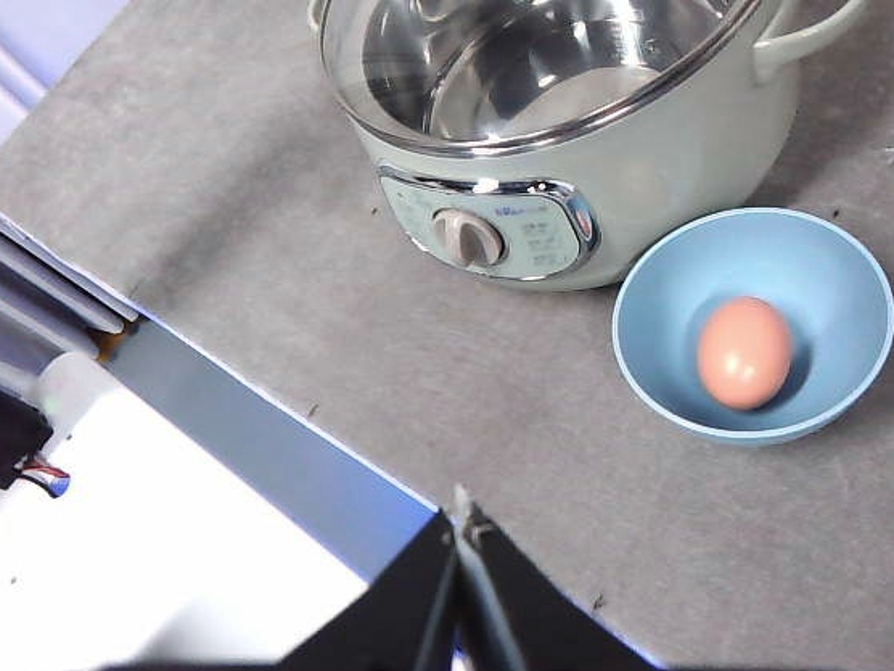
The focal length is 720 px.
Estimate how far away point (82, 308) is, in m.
1.591
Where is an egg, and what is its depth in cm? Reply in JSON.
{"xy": [742, 351], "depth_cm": 34.5}
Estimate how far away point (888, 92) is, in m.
0.420
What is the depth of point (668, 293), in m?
0.379
